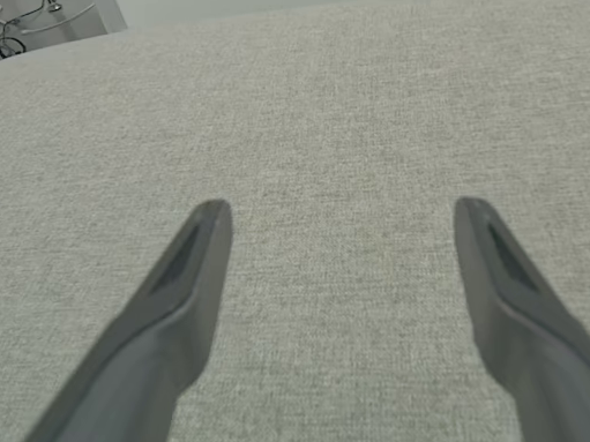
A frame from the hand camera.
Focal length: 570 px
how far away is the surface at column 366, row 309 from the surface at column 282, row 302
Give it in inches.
I'd say 1.1 in.
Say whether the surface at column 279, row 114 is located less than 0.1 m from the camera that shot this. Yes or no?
no
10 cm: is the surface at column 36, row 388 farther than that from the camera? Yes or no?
yes
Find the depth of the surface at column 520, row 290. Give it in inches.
3.2 in or so.
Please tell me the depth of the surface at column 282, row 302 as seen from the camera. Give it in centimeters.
Maybe 17.8 cm.
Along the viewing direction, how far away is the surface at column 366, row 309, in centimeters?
Somewhere near 17.0 cm.
